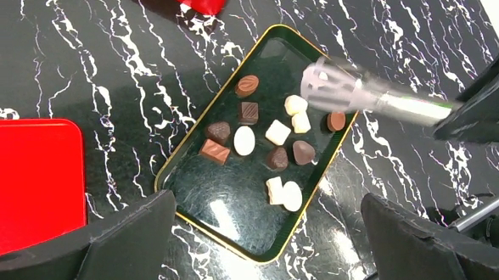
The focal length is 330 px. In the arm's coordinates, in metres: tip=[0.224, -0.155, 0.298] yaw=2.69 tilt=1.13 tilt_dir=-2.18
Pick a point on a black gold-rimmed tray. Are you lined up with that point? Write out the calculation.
Black gold-rimmed tray: at (221, 198)
Spot straight below the gripper: (196, 223)
Offset right in the picture ≈ 0.032 m
Offset up in the picture ≈ 0.033 m
Picture right, in the arm's axes = (cos(yaw), sin(yaw)) = (cos(2.69), sin(2.69)) = (-0.900, 0.436)
Picture up, in the arm's axes = (-sin(yaw), cos(yaw)) = (-0.436, -0.900)
Move = offset right * picture right + offset up * picture up = 0.032 * (-0.900, 0.436) + 0.033 * (-0.436, -0.900) = (-0.043, -0.016) m
New position = tip + move = (0.224, -0.155) + (-0.043, -0.016) = (0.181, -0.171) m
Distance to move = sqrt((-0.043)^2 + (-0.016)^2) = 0.046 m
Lined up (within 0.02 m)? 0.046 >= 0.02, so no
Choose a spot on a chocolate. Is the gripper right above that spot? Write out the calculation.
Chocolate: at (304, 152)
Spot straight below the gripper: (196, 223)
Offset right in the picture ≈ 0.139 m
Offset up in the picture ≈ 0.101 m
Picture right, in the arm's axes = (cos(yaw), sin(yaw)) = (cos(2.69), sin(2.69)) = (-0.900, 0.436)
Picture up, in the arm's axes = (-sin(yaw), cos(yaw)) = (-0.436, -0.900)
Move = offset right * picture right + offset up * picture up = 0.139 * (-0.900, 0.436) + 0.101 * (-0.436, -0.900) = (-0.169, -0.030) m
New position = tip + move = (0.224, -0.155) + (-0.169, -0.030) = (0.055, -0.185) m
Distance to move = sqrt((-0.169)^2 + (-0.030)^2) = 0.172 m
Lined up (within 0.02 m)? 0.172 >= 0.02, so no
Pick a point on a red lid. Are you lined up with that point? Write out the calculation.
Red lid: at (42, 171)
Spot straight below the gripper: (196, 223)
Offset right in the picture ≈ -0.173 m
Offset up in the picture ≈ 0.053 m
Picture right, in the arm's axes = (cos(yaw), sin(yaw)) = (cos(2.69), sin(2.69)) = (-0.900, 0.436)
Picture up, in the arm's axes = (-sin(yaw), cos(yaw)) = (-0.436, -0.900)
Move = offset right * picture right + offset up * picture up = -0.173 * (-0.900, 0.436) + 0.053 * (-0.436, -0.900) = (0.133, -0.123) m
New position = tip + move = (0.224, -0.155) + (0.133, -0.123) = (0.357, -0.278) m
Distance to move = sqrt(0.133^2 + (-0.123)^2) = 0.181 m
Lined up (within 0.02 m)? 0.181 >= 0.02, so no
